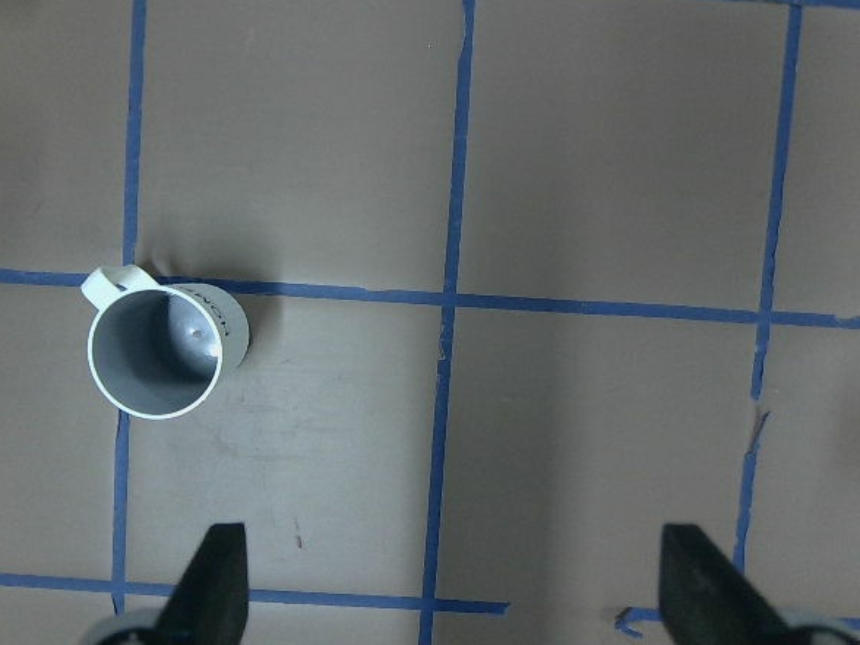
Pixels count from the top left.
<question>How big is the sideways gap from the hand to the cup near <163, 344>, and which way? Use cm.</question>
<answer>19.3 cm left, approximately.</answer>
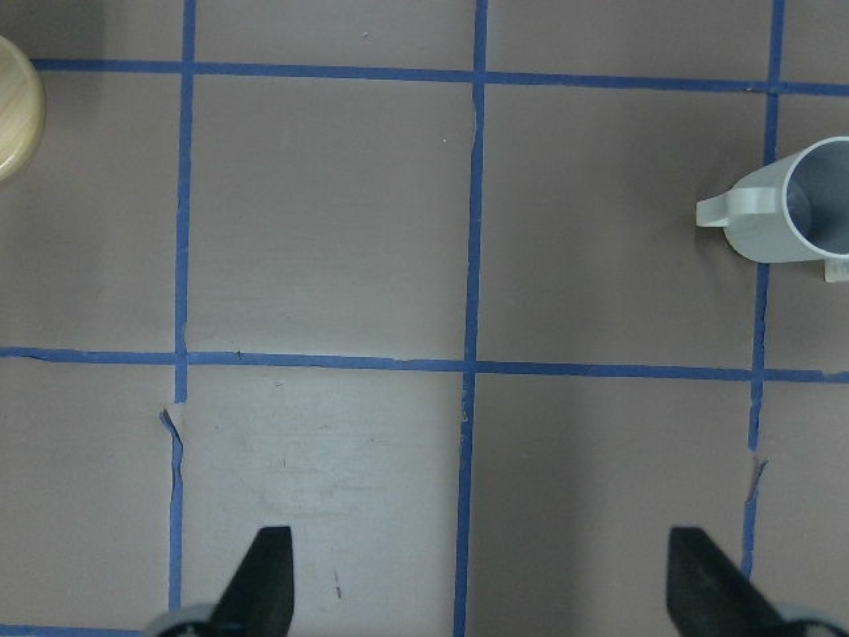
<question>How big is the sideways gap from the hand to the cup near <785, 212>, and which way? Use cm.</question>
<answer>23.0 cm right, approximately.</answer>
